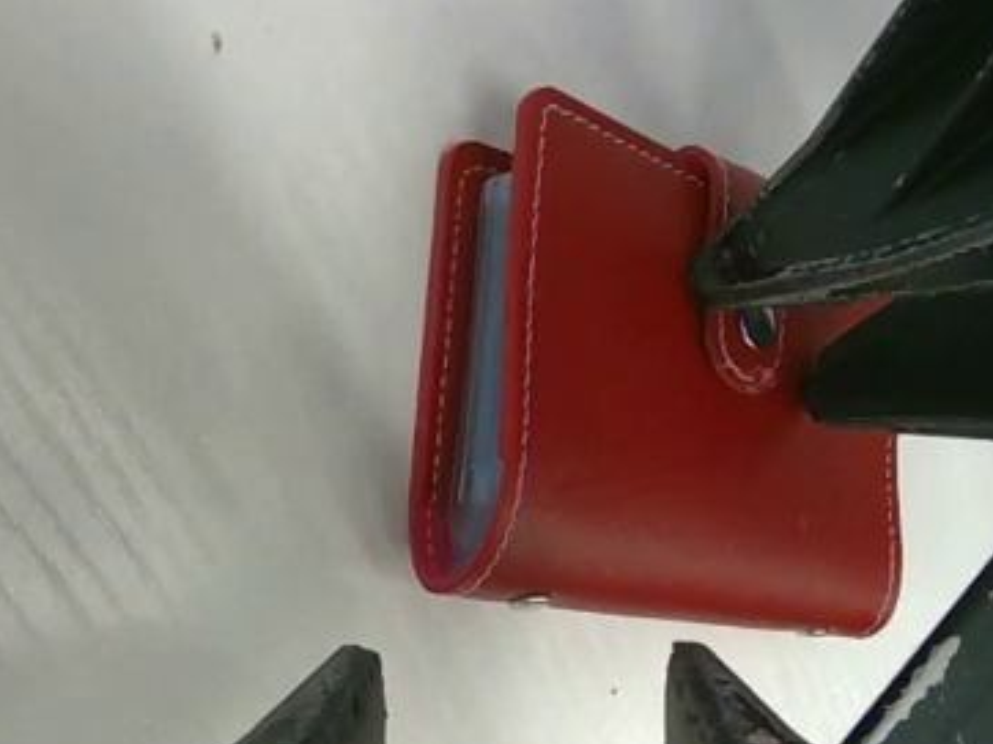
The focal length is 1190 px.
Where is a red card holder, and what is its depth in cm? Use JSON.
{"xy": [700, 509], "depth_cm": 19.8}
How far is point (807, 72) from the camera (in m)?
0.244
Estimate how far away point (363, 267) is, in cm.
18.0
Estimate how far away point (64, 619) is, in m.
0.153
